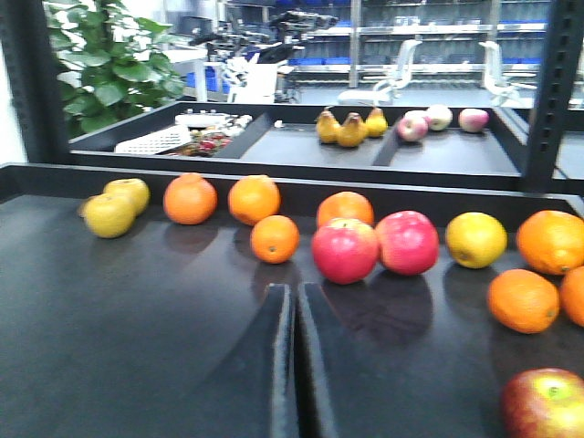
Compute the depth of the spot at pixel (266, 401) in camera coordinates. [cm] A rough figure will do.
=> It's about 7 centimetres away.
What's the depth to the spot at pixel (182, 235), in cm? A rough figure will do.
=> Roughly 82 centimetres from the viewpoint.
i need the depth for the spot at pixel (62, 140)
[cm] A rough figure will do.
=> 108 centimetres.
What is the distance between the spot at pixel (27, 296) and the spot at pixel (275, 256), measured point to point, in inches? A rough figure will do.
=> Around 14 inches, point to point.
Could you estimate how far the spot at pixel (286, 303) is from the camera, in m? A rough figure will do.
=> The spot at pixel (286, 303) sits about 0.10 metres away.
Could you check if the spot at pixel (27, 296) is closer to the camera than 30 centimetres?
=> No.
